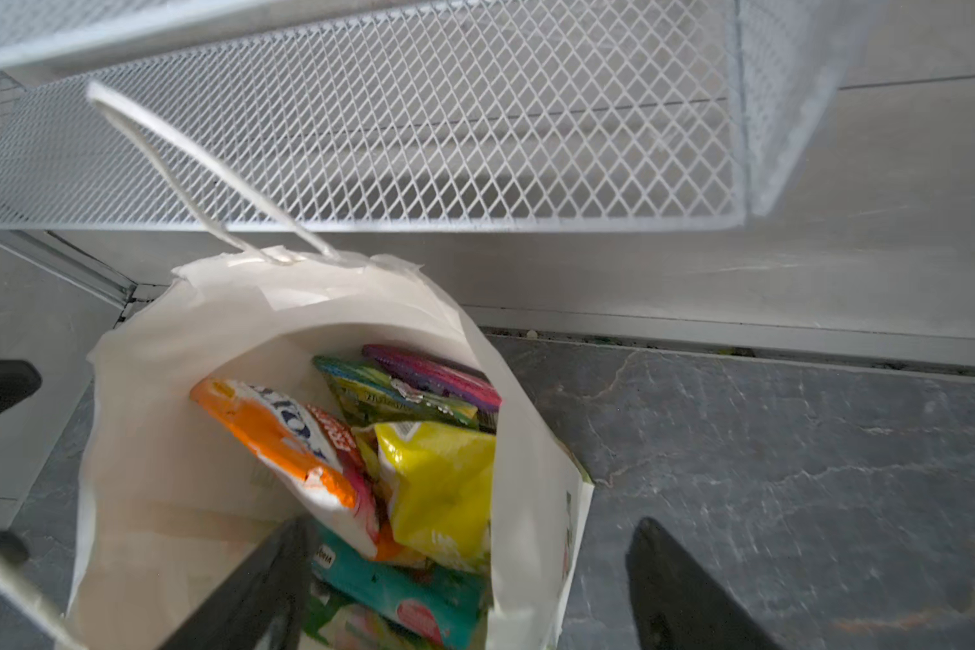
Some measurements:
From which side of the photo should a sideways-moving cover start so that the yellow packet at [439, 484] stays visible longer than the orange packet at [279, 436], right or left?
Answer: left
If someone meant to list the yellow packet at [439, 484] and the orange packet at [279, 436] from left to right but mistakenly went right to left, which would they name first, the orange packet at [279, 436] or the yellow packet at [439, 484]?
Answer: the yellow packet
